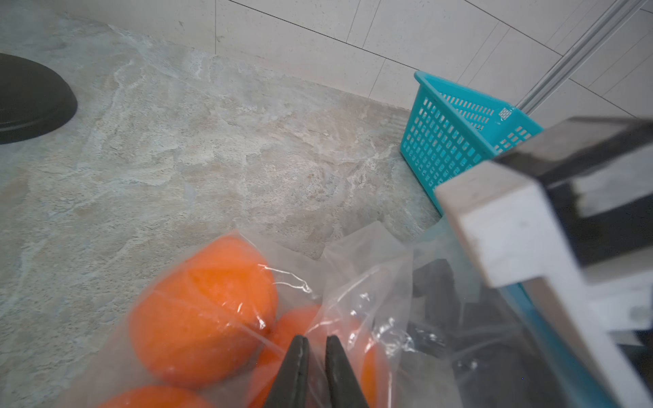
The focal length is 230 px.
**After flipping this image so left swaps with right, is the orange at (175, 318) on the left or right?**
Right

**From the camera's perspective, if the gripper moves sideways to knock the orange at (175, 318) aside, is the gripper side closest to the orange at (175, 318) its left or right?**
Left

